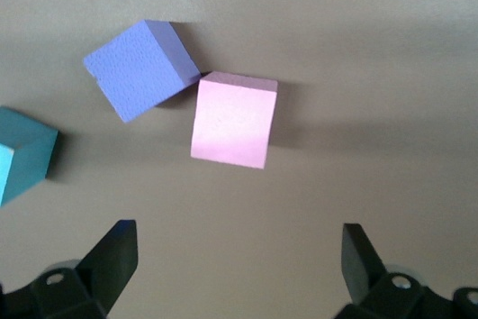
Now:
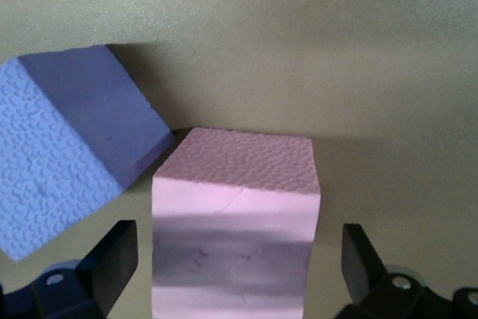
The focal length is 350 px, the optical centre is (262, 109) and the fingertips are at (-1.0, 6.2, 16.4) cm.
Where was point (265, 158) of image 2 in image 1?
[252, 82]
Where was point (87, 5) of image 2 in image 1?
out of view
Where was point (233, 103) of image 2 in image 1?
[236, 59]
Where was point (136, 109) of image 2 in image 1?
[184, 56]
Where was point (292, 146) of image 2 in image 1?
[266, 81]
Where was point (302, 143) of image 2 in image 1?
[271, 81]
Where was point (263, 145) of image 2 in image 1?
[251, 79]
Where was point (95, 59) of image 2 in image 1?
[165, 27]
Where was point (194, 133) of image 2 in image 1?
[214, 72]
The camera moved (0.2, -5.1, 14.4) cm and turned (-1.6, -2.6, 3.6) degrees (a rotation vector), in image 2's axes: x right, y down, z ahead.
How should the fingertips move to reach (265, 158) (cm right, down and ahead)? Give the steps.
Match in image 1: (252, 82)
Lens distortion: small
Without the rotation = (252, 82) rotated by (1.6, 2.6, -3.6) degrees = (266, 72)
Shift in y = 72 - 158 = -86 px
Pixels from centre = 72 - 109 = -37 px
Depth = (focal length · move down - pixels from centre · move ahead) / shift = (350 · (-5.1) - (-37) · 14.4) / (-86) = (-1785 - (-532.8)) / (-86) = -1252.2 / (-86) = 14.6 cm
Right of the camera = (x - centre x) · depth / focal length = (265 - 262) · 14.6 / 350 = 0.1 cm
Down from the camera = (y - centre y) · depth / focal length = (158 - 109) · 14.6 / 350 = 2.0 cm
From the fingertips = (right, down, depth) - fingertips = (0.1, 2.0, 14.6) - (-1.0, 6.2, 16.4) = (1.1, -4.2, -1.8) cm
Between the fingers? no
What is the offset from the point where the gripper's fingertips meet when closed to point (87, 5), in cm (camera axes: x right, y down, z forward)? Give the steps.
Match in image 1: out of view, so can't triangulate
Depth ≈ 16.7 cm
Right of the camera = (x - centre x) · depth / focal length = (87 - 262) · 16.7 / 350 = -8.3 cm
Down from the camera = (y - centre y) · depth / focal length = (5 - 109) · 16.7 / 350 = -5.0 cm
From the fingertips = (right, down, depth) - fingertips = (-8.3, -5.0, 16.7) - (-1.0, 6.2, 16.4) = (-7.3, -11.2, 0.3) cm
Between the fingers? no
